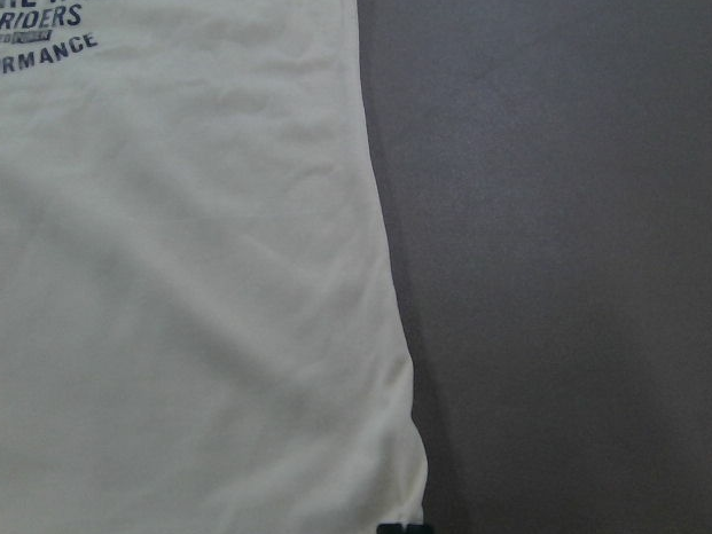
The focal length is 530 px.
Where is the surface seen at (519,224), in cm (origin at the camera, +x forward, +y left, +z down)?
(20.7, -6.4, -1.7)

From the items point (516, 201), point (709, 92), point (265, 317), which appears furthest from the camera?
point (709, 92)

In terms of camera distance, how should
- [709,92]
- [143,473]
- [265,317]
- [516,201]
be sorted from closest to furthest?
[143,473] → [265,317] → [516,201] → [709,92]

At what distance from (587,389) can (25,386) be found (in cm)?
19.2

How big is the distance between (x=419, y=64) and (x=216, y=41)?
0.313 feet

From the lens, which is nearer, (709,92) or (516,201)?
(516,201)

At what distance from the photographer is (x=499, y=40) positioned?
0.820 ft

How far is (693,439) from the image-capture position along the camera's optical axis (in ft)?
0.56

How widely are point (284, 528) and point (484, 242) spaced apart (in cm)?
12.2

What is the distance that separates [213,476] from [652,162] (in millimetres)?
207

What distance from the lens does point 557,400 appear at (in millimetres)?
178

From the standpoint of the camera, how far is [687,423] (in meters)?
0.17

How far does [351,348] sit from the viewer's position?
18.5cm

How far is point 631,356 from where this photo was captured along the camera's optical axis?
0.18 m

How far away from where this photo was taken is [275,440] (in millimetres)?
172

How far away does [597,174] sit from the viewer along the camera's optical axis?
0.710ft

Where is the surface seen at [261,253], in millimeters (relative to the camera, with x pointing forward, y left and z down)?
(202, 36, -5)

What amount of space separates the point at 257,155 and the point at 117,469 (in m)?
0.13

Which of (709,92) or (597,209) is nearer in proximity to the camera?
(597,209)

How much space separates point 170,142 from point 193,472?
134mm

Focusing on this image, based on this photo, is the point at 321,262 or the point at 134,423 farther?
the point at 321,262

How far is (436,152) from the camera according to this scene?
0.22 m

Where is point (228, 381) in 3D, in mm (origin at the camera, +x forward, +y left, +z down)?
(181, 43, 39)
